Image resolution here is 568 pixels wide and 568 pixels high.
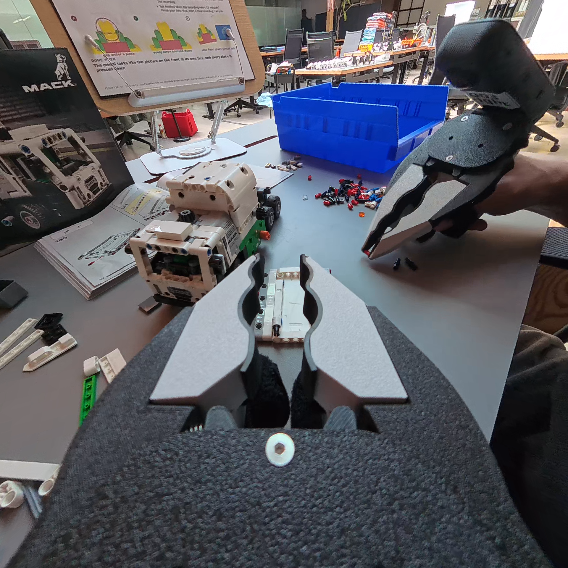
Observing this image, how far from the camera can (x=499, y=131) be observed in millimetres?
202

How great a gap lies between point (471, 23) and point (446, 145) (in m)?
0.089

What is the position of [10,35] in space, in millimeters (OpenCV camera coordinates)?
(-3850, -3492, 3355)

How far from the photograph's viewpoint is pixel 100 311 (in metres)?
0.238

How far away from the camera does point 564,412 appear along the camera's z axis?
8.14 inches

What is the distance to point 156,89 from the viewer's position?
0.394m

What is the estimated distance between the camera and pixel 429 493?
0.144 feet

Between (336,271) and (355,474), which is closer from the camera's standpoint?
(355,474)

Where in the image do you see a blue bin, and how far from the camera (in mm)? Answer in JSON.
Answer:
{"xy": [359, 123], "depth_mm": 407}

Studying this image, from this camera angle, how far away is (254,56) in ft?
1.580

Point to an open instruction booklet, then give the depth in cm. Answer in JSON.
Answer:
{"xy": [101, 243], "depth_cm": 31.7}

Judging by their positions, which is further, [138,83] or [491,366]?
[138,83]

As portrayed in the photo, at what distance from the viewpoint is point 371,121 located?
39.3cm

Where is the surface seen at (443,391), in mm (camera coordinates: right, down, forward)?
(43, 29, 65)

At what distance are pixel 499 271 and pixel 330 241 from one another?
17.7 cm

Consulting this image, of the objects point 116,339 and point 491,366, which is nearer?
point 491,366

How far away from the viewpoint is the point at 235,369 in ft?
0.230

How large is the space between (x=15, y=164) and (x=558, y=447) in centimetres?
63.8

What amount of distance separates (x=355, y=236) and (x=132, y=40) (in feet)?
1.578
